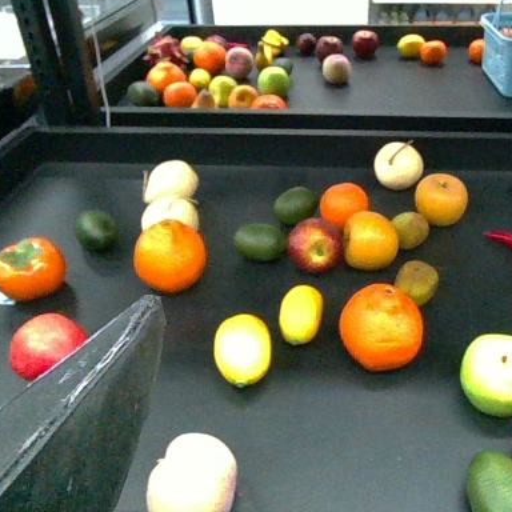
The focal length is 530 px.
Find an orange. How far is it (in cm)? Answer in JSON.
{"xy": [380, 324], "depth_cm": 58.8}
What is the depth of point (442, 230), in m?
0.866
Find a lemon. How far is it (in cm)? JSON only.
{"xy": [300, 311], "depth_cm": 64.2}
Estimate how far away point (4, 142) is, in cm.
98.3
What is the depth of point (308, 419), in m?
0.570
